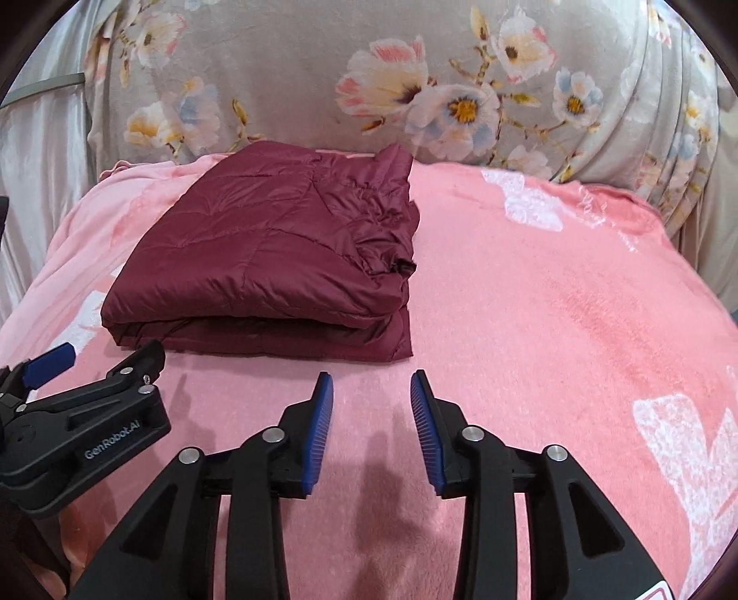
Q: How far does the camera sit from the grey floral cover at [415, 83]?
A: I'd say 413 millimeters.
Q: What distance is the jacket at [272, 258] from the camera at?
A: About 152 millimeters from the camera.
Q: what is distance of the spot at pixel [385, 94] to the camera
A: I'd estimate 434 millimeters.
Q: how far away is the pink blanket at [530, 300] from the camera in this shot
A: The camera is 236 millimeters from the pink blanket at [530, 300].
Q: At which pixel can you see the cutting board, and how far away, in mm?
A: I can't answer that: there isn't a cutting board in the photo.
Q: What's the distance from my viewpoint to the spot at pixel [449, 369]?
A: 180 millimeters from the camera.
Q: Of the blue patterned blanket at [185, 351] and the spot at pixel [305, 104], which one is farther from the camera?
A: The camera can't see the blue patterned blanket from here.
